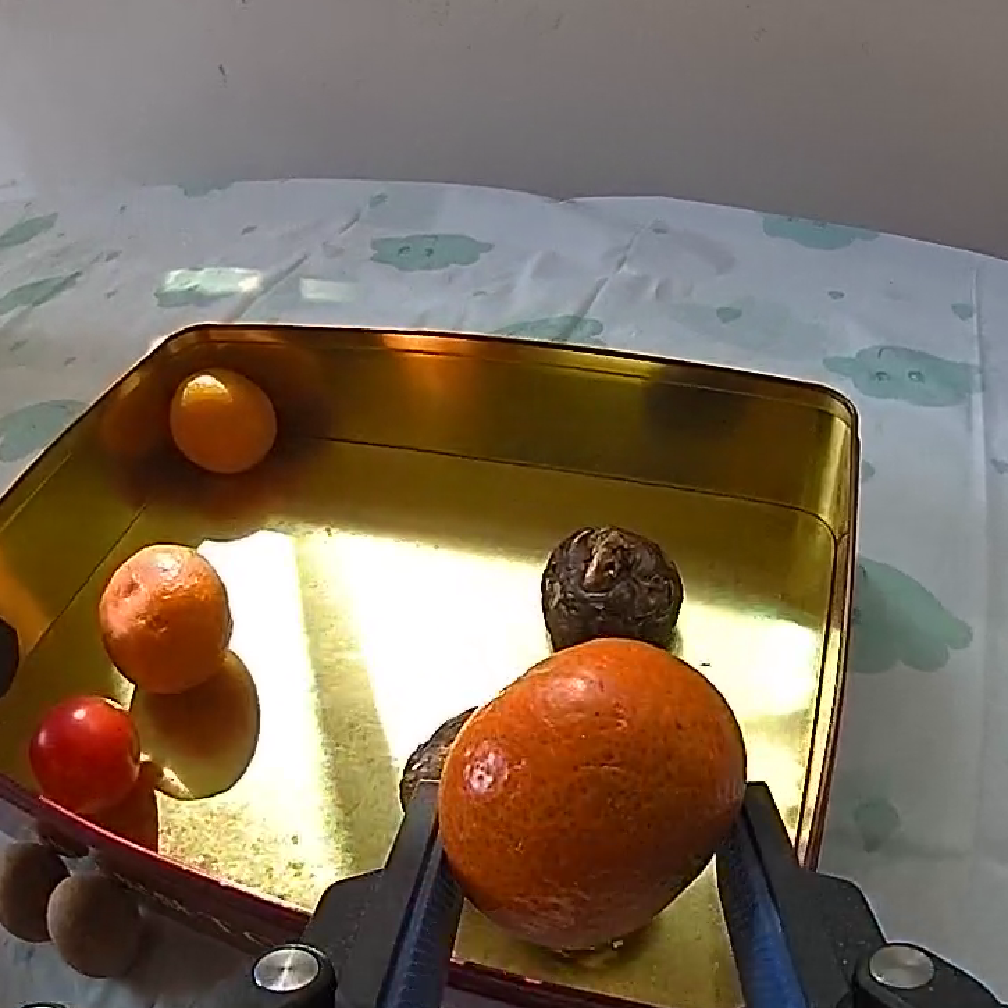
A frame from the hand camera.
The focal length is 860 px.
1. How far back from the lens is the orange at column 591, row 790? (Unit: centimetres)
9.3 cm
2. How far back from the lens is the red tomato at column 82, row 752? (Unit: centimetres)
18.3 cm
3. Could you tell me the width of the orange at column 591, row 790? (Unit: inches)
1.5 in
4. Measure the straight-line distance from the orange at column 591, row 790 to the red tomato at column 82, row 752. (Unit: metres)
0.156 m
